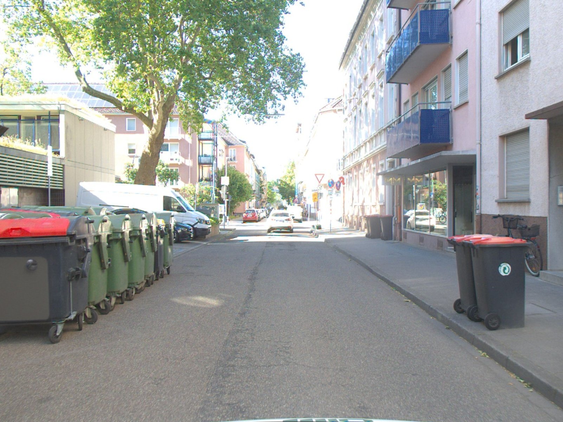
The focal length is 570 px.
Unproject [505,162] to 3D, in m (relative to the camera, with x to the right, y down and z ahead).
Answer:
(5.22, -1.08, 13.08)

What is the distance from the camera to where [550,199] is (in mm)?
10510

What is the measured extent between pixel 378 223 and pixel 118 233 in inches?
765

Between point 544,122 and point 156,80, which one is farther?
point 156,80

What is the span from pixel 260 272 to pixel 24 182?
1857 cm

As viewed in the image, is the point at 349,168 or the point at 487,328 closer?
the point at 487,328

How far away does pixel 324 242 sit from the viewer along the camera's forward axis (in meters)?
27.7

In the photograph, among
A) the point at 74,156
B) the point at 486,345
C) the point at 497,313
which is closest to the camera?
the point at 486,345

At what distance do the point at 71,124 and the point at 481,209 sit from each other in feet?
88.5

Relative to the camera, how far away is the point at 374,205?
1207 inches

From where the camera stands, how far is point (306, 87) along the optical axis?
3724 cm

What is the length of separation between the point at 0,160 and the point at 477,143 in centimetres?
2092

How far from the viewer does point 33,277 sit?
6.77 m

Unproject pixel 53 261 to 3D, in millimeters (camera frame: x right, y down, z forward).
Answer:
(-2674, 564, 6760)

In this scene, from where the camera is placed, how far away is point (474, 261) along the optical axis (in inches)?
293

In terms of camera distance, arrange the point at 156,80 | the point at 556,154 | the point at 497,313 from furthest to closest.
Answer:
the point at 156,80 → the point at 556,154 → the point at 497,313

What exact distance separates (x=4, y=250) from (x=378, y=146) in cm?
2455

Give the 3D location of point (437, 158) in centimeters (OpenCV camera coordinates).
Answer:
(424, -135, 1526)

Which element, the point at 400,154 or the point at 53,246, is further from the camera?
the point at 400,154

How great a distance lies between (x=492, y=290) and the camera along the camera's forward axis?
686 cm

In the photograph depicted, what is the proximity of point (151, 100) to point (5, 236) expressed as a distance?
26.4m

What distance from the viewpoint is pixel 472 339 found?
22.3 ft

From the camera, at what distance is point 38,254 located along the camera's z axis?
6722 millimetres
